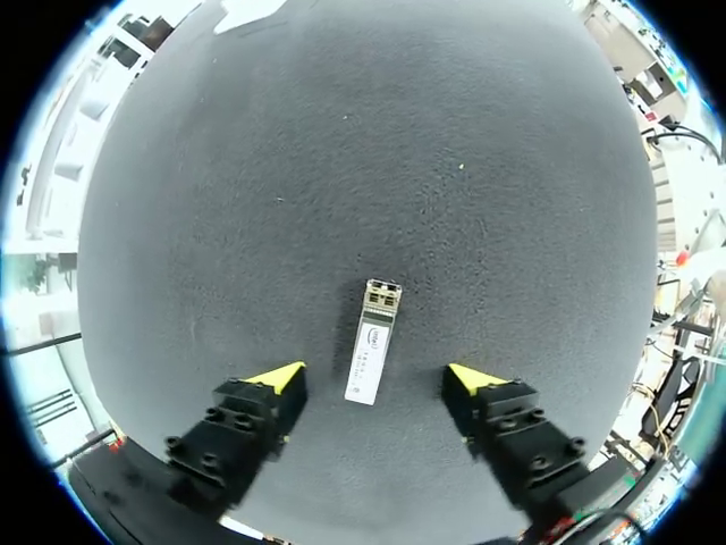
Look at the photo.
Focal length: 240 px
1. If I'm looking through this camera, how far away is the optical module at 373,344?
~9 centimeters
